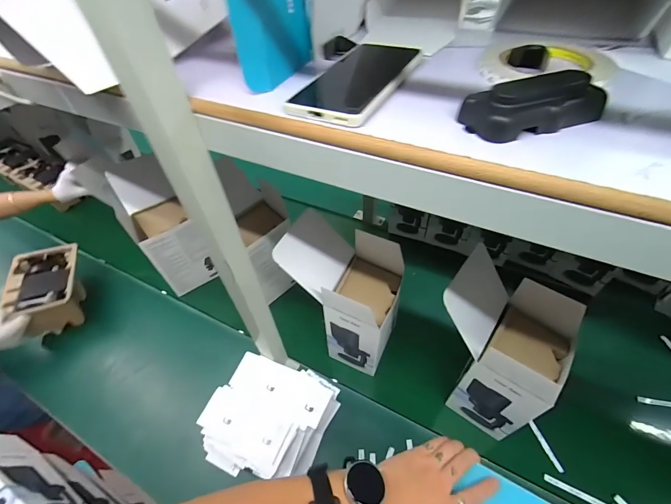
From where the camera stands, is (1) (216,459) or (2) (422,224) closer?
(1) (216,459)

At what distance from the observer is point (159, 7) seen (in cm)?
36.3

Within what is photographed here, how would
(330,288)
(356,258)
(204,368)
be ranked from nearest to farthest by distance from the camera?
(330,288)
(356,258)
(204,368)

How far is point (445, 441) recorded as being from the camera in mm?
421

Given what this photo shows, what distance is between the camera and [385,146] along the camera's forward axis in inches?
9.82

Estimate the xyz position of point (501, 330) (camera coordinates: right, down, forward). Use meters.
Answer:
(0.285, 0.135, 0.551)

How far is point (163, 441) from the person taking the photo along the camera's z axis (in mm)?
681

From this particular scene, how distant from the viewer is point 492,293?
1.780 feet

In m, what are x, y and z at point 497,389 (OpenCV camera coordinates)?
(0.262, 0.222, 0.521)

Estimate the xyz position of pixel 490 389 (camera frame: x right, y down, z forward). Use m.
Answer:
(0.258, 0.229, 0.535)

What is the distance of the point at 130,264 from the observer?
4.551 ft

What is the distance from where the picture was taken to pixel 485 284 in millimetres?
526

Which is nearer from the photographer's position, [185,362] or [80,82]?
[80,82]

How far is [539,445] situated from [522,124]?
2.177ft

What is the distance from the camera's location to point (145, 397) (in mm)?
752

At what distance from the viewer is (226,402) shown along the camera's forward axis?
0.647 metres

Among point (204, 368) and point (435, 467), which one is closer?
point (435, 467)

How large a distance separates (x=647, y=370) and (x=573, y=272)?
0.271 meters

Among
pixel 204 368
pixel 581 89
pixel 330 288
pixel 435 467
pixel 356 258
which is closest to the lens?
pixel 581 89

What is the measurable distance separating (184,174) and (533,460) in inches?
30.32

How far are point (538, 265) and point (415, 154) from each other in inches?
30.96

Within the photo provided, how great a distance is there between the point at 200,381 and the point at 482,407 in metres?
0.603

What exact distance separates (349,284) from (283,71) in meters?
0.409
